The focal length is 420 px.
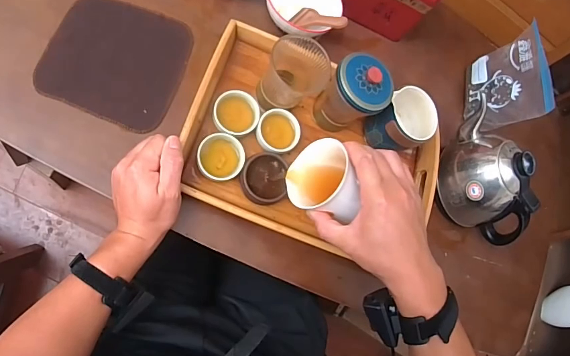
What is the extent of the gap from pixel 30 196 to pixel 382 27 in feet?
3.08

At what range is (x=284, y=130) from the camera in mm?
540

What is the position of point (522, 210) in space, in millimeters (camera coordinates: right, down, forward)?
(352, 51, 529)

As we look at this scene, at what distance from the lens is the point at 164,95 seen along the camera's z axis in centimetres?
51.0

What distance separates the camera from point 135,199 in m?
0.41

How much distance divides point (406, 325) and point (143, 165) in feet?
1.06

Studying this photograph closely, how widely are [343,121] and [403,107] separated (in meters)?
0.11

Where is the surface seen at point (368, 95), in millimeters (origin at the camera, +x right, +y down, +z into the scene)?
(99, -93, 470)

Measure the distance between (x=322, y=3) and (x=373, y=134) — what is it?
0.673 feet

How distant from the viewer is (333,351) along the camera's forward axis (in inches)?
46.56

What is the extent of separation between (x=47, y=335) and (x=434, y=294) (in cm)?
37.6

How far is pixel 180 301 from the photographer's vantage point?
0.54 m

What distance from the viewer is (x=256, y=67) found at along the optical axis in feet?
1.81

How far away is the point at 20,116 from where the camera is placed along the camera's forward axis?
443 mm

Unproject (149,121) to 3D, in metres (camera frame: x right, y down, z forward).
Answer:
(-0.169, -0.071, 0.499)

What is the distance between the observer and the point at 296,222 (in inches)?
20.84

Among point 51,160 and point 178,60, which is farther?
point 178,60

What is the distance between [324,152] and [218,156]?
0.13 m

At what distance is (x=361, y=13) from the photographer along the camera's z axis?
0.61 meters

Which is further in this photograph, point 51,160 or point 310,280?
point 310,280
